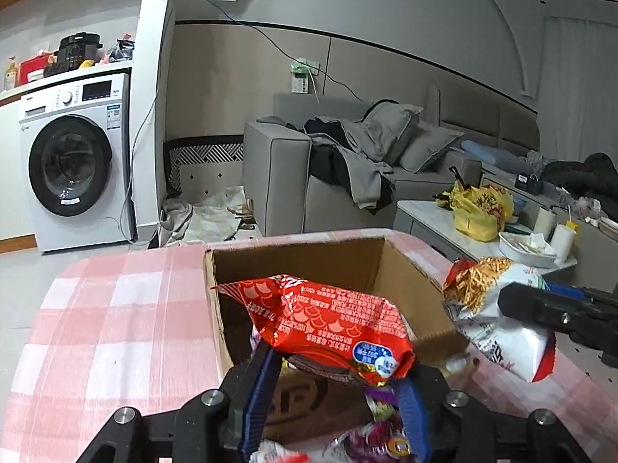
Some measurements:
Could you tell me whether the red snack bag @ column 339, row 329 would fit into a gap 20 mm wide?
No
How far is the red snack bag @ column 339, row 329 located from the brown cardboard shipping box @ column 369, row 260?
Approx. 0.439 m
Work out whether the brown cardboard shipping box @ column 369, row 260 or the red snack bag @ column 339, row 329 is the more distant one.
The brown cardboard shipping box
